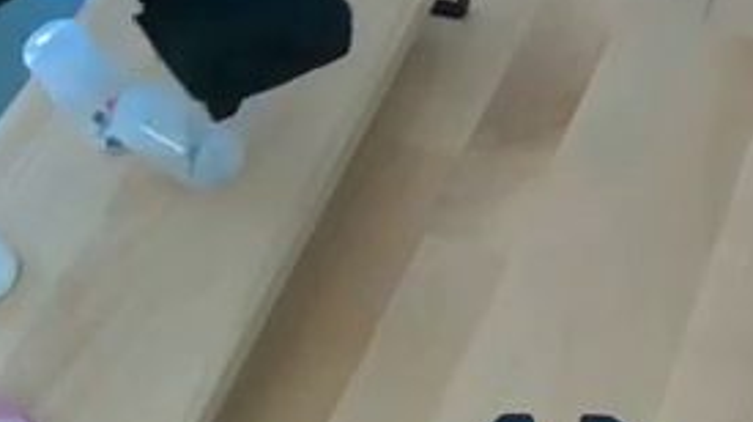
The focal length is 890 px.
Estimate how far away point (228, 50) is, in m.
0.299
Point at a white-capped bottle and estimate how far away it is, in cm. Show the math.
Location: (143, 119)
Edges: (26, 42), (235, 178)
Span in pixels = sqrt((235 - 26)^2 + (178 - 42)^2) = 249 px
Real span: about 11.1 cm
Distance = focal length * real span / span in pixels = 890 * 11.1 / 249 = 39.7 cm
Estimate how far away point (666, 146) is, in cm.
46.4
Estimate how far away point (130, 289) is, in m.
0.415
